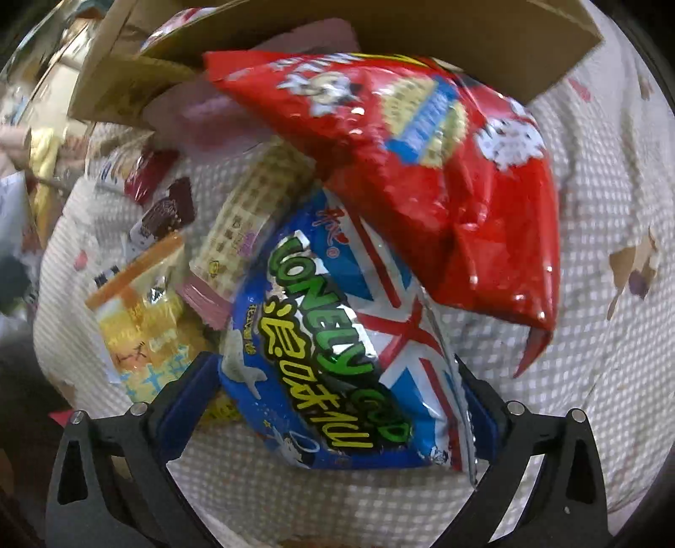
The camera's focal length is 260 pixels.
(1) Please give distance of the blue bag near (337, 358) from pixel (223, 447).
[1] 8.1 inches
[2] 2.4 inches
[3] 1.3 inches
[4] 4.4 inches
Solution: 4
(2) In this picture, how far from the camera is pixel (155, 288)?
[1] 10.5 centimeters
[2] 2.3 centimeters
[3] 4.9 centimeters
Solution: 1
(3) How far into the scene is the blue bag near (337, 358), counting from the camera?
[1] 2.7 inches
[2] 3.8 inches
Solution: 1
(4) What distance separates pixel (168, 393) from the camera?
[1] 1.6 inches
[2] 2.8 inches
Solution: 2
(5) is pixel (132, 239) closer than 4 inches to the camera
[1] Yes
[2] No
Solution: 2
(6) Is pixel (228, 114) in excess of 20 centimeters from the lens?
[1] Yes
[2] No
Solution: 2
